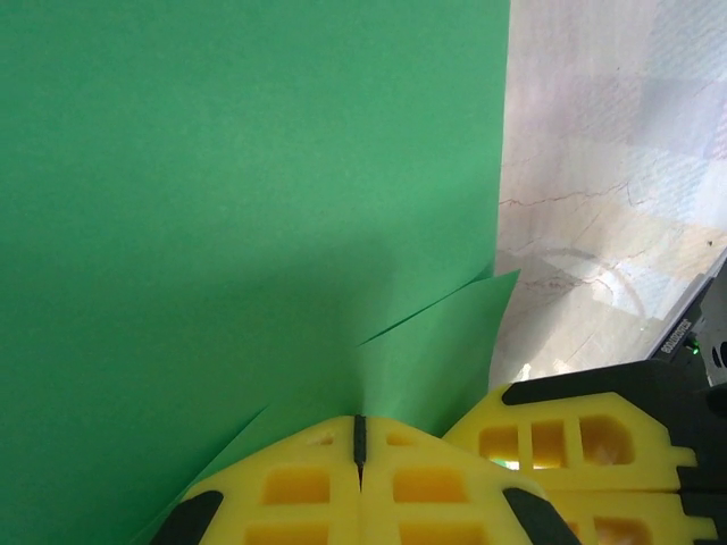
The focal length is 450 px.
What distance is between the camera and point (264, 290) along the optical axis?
6.6cm

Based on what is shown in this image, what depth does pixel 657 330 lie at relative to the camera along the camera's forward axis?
0.295 metres

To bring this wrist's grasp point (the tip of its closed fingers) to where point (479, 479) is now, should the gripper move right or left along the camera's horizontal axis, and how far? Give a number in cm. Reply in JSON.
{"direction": "right", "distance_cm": 1.7}

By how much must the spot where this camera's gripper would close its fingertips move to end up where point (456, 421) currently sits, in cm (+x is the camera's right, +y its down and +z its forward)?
(2.8, 0.7, 3.4)

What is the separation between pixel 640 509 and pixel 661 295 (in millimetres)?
222

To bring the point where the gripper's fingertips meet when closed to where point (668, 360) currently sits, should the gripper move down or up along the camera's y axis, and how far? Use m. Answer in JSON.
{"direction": "down", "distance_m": 0.029}

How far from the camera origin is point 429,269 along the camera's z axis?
0.302ft

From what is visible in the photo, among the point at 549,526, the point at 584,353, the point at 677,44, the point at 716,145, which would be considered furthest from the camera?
the point at 716,145

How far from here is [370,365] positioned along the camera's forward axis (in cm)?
9.0

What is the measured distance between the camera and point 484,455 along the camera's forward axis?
0.112 metres

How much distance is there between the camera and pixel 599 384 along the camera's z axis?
100mm

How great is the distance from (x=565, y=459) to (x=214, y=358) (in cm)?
7.9

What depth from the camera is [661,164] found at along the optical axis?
17.3 centimetres

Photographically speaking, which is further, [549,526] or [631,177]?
[631,177]

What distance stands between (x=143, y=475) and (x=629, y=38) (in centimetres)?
14.8

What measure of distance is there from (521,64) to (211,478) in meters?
0.094

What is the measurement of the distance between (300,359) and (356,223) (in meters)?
0.025

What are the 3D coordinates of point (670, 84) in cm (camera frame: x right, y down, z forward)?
(10.6, -6.4, 14.9)

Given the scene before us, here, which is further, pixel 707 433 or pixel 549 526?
pixel 707 433

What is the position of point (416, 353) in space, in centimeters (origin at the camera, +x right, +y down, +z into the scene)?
(1.3, 1.8, 10.0)

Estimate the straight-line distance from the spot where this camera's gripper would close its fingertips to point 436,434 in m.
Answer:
0.036

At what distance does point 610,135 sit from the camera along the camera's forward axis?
131mm

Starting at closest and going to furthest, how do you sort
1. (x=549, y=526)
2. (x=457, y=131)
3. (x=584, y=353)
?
(x=549, y=526)
(x=457, y=131)
(x=584, y=353)

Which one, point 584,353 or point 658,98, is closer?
point 658,98

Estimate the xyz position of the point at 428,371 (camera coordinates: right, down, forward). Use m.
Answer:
(0.017, 0.023, 0.106)

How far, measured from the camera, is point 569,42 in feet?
0.322

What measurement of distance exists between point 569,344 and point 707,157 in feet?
0.431
